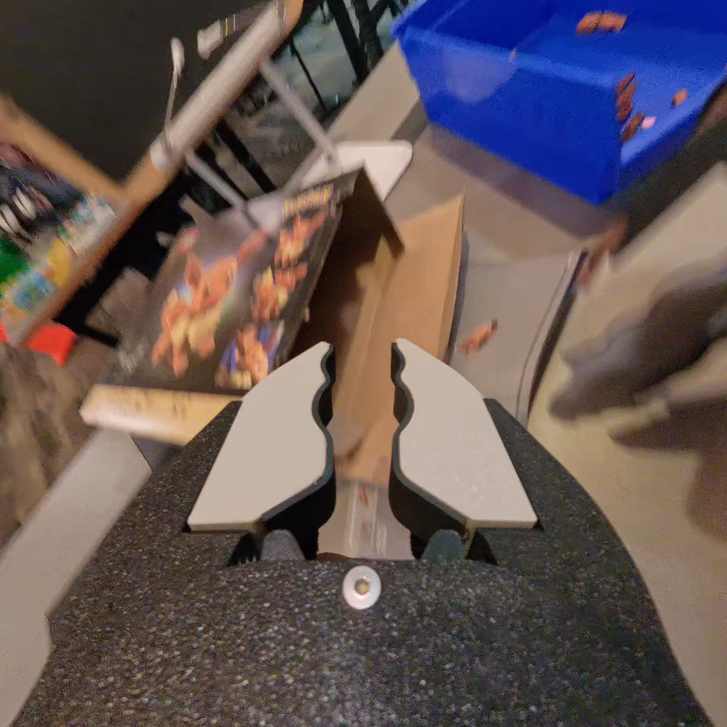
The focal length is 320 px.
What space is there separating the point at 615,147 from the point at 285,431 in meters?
0.278

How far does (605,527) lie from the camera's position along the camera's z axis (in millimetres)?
61

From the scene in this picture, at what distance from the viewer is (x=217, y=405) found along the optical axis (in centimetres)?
23.2

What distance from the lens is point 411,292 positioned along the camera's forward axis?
29.2 cm

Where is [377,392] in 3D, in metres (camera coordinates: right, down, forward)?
(0.011, 0.025, 0.266)

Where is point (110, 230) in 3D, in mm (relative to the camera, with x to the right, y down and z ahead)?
(-938, -488, 1201)

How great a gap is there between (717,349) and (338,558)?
248 millimetres

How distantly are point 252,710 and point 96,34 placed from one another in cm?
45.0

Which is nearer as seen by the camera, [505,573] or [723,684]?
[505,573]

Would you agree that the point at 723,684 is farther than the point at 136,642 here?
Yes

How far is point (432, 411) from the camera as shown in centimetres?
8.9

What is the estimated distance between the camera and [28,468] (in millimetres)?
2103

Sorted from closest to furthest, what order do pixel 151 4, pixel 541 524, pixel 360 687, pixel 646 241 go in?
pixel 360 687, pixel 541 524, pixel 646 241, pixel 151 4

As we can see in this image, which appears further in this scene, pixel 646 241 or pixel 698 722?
pixel 646 241

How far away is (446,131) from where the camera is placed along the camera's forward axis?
0.398 meters

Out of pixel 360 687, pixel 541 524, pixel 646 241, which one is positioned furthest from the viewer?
pixel 646 241

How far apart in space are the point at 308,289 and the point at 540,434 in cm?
19.1

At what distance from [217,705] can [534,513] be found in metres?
0.059

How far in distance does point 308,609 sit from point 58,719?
0.103 ft

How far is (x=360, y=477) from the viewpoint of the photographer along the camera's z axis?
23.5 cm

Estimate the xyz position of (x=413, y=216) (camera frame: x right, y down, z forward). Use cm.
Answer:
(5.5, -16.3, 36.1)

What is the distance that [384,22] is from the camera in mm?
2517

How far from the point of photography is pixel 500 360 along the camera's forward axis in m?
0.240
